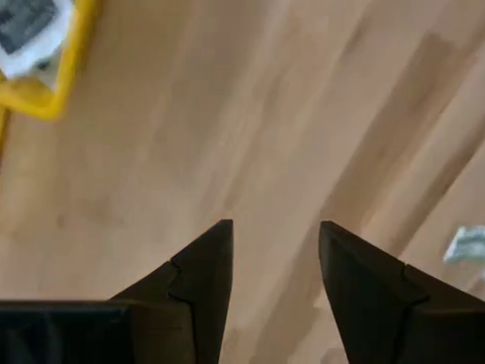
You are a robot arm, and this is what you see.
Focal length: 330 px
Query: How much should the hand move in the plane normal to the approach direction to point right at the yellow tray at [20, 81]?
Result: 5.0 inches left and 1.9 inches up
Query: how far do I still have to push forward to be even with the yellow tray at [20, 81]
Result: around 2.9 inches
